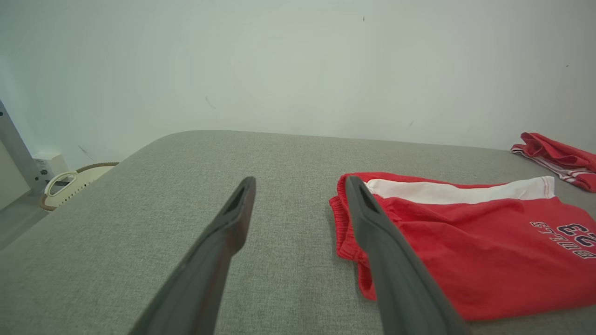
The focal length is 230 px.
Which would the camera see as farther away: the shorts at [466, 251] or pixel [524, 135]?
pixel [524, 135]
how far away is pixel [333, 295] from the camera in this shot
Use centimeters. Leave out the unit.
17.3
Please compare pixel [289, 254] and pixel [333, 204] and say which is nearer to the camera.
pixel [289, 254]
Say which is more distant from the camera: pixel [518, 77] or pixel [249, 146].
pixel [518, 77]
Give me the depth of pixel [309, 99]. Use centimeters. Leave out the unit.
57.4
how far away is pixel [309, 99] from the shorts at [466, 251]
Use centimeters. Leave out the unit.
46.7
